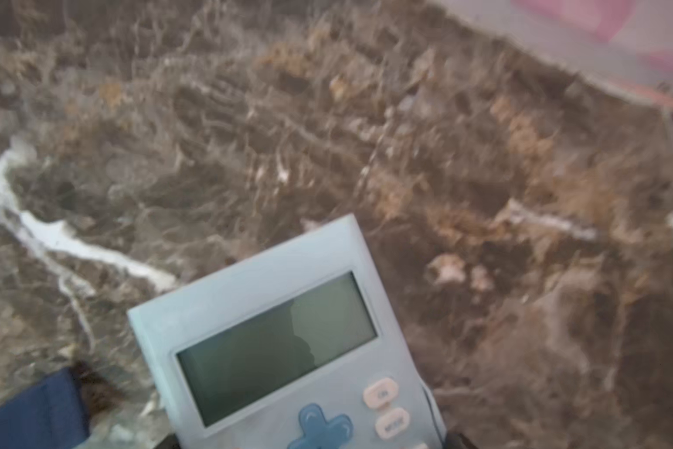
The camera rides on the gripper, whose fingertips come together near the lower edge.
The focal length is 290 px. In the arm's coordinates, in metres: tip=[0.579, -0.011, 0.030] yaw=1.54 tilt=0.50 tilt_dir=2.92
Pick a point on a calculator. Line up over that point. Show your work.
Calculator: pixel (277, 344)
Going straight down, the gripper lands at: (313, 430)
Gap right in the picture ≈ -0.012 m
Gap up in the picture ≈ 0.027 m
Picture right, in the arm's axes = (cos(yaw), sin(yaw)) = (cos(1.54), sin(1.54)) = (0.031, 1.000)
Picture up, in the arm's axes = (-sin(yaw), cos(yaw)) = (-1.000, 0.031)
Move = gap right · picture right + gap up · picture up = -0.012 · (0.031, 1.000) + 0.027 · (-1.000, 0.031) = (-0.027, -0.011) m
New position = tip + move = (0.579, -0.011) + (-0.027, -0.011) = (0.552, -0.022) m
Distance to move = √((-0.027)² + (-0.011)²) = 0.029 m
Already lined up (within 0.02 m)? 0.029 ≥ 0.02, so no
